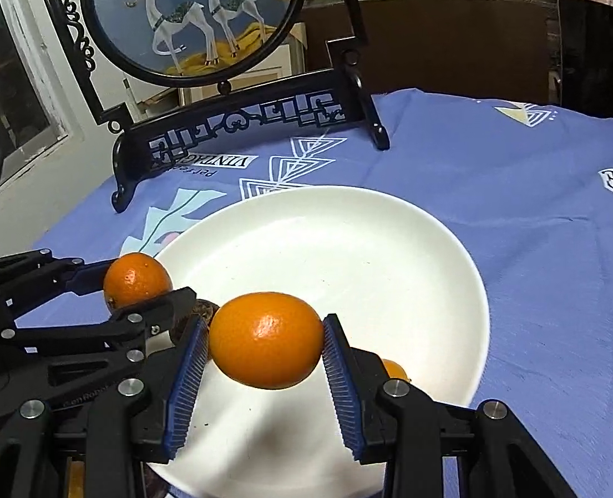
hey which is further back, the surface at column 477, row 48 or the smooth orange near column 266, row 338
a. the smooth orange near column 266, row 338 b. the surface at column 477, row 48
b
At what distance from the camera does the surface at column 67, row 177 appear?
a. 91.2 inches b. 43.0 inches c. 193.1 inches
b
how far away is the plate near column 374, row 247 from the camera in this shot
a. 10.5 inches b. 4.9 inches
a
